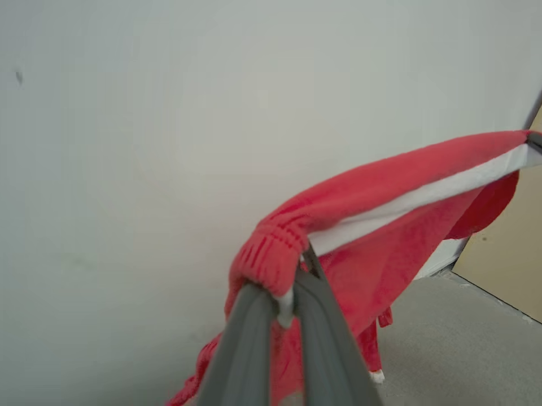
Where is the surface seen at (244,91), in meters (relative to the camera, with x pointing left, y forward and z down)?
(0.025, 0.259, -0.105)

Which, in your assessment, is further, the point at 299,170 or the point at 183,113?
the point at 299,170

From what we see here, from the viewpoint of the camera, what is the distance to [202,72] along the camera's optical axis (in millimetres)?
233

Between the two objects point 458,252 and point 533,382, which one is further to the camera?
point 458,252

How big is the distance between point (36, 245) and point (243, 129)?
0.650ft

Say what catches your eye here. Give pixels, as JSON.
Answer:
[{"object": "garment", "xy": [379, 186]}]

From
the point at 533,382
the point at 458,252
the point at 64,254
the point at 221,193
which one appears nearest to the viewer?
the point at 64,254

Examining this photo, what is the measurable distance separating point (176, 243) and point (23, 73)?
18.1 cm

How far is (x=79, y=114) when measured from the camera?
0.20 metres

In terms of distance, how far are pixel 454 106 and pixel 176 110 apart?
1.574ft

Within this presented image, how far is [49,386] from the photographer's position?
27.4 cm

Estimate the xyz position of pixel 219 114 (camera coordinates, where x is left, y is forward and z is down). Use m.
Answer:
(0.047, 0.255, -0.081)

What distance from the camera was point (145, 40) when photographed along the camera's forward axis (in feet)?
0.66

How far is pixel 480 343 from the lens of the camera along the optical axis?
0.44 m

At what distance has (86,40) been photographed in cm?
18.4

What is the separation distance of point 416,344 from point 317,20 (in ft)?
1.54

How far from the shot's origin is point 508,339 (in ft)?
1.53

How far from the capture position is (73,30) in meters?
0.18
